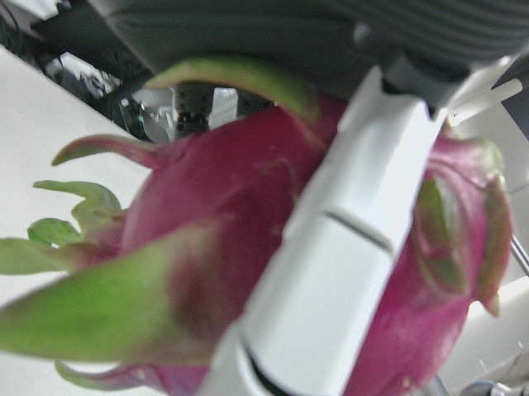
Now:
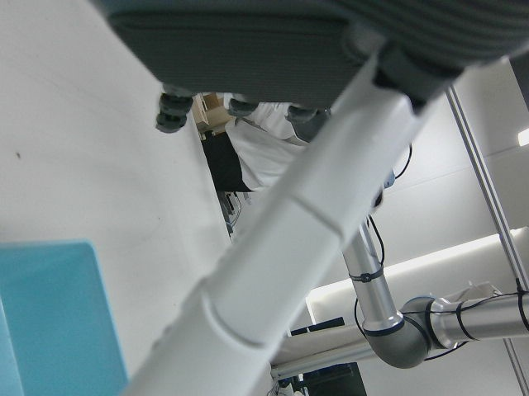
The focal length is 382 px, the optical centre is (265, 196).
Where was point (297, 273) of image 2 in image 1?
moved
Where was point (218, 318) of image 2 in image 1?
moved
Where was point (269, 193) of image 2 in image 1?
moved
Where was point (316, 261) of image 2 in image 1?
moved
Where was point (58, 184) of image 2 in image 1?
out of view
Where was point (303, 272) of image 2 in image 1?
moved
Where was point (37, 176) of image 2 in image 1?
out of view
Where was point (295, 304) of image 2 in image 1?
moved
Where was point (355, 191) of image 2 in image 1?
moved
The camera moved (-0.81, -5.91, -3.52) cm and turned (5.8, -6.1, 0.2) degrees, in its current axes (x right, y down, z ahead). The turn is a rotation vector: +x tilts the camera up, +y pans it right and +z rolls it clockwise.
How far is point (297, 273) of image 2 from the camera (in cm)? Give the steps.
Match in image 1: it moved, so can't triangulate
Depth by eye ~ 7.2 cm
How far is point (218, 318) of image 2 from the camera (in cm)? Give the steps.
Match in image 1: it moved, so can't triangulate
Depth by eye ~ 7.1 cm
